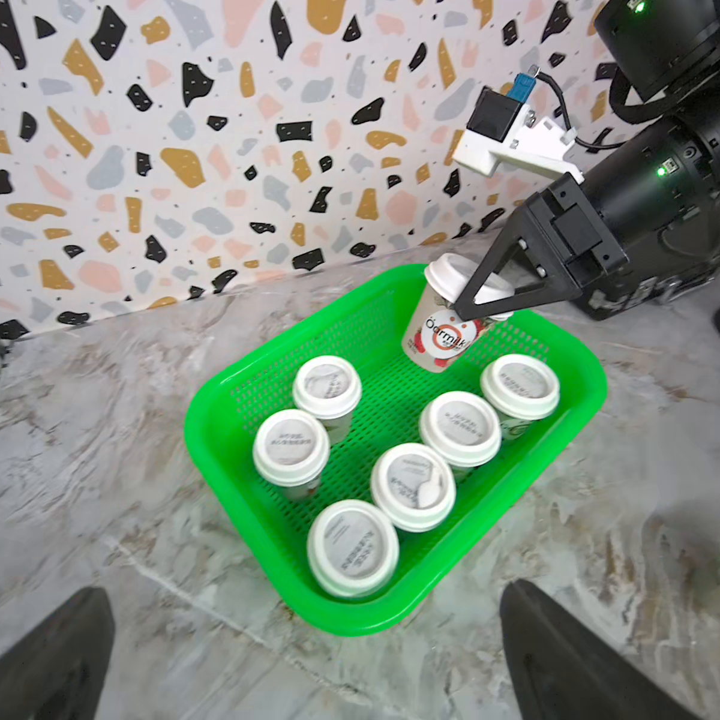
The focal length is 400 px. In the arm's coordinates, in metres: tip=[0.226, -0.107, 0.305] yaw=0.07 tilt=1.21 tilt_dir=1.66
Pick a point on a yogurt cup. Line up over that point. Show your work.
Yogurt cup: pixel (289, 448)
Spot straight below the gripper: (318, 718)
Gap right in the picture ≈ -0.022 m
Gap up in the picture ≈ 0.182 m
Picture right, in the arm's axes = (cos(yaw), sin(yaw)) = (cos(0.07), sin(0.07)) = (0.998, 0.070)
Picture up, in the arm's axes = (-sin(yaw), cos(yaw)) = (-0.070, 0.998)
Move = gap right × picture right + gap up × picture up = -0.022 × (0.998, 0.070) + 0.182 × (-0.070, 0.998) = (-0.035, 0.180) m
New position = tip + move = (0.226, -0.107) + (-0.035, 0.180) = (0.191, 0.073) m
Length of the move = √((-0.035)² + 0.180²) = 0.183 m
Lined up already (within 0.02 m)? 0.183 ≥ 0.02, so no
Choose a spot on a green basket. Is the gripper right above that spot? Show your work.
Green basket: pixel (357, 328)
Spot straight below the gripper: (318, 718)
Gap right in the picture ≈ 0.057 m
Gap up in the picture ≈ 0.350 m
Picture right, in the arm's axes = (cos(yaw), sin(yaw)) = (cos(0.07), sin(0.07)) = (0.998, 0.070)
Picture up, in the arm's axes = (-sin(yaw), cos(yaw)) = (-0.070, 0.998)
Move = gap right × picture right + gap up × picture up = 0.057 × (0.998, 0.070) + 0.350 × (-0.070, 0.998) = (0.032, 0.353) m
New position = tip + move = (0.226, -0.107) + (0.032, 0.353) = (0.258, 0.246) m
Length of the move = √(0.032² + 0.353²) = 0.354 m
Lined up (within 0.02 m)? 0.354 ≥ 0.02, so no
